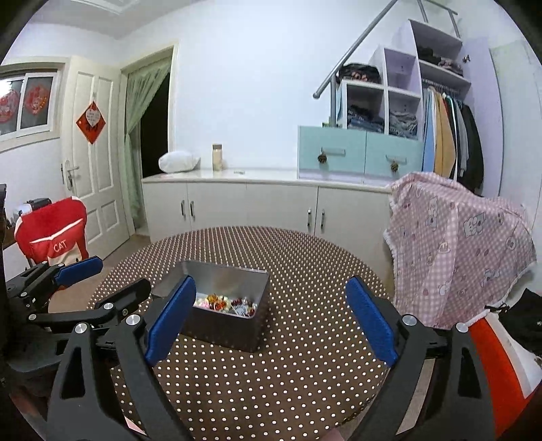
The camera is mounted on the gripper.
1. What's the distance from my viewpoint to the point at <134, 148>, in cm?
~201.2 centimeters
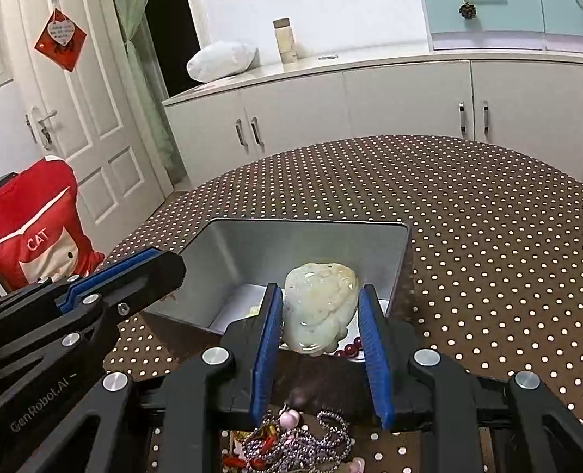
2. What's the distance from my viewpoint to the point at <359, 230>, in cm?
~19.2 centimeters
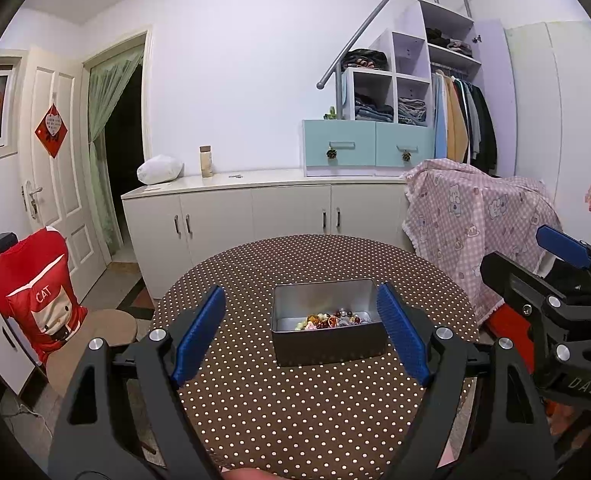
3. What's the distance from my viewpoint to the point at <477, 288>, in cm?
~69.4 centimeters
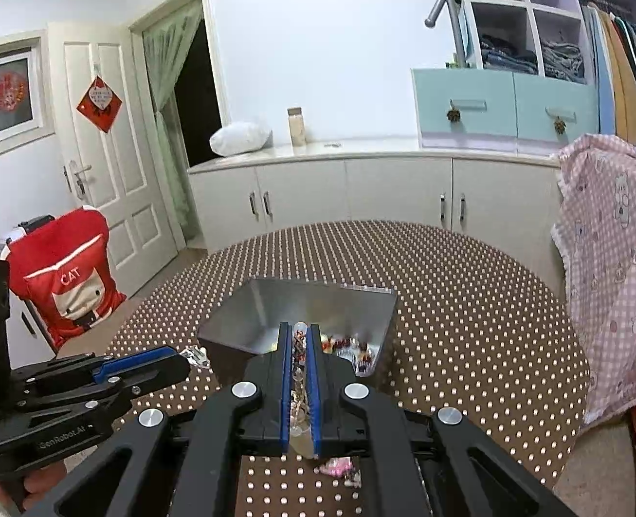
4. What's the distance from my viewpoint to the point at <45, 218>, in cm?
~101.9 centimeters
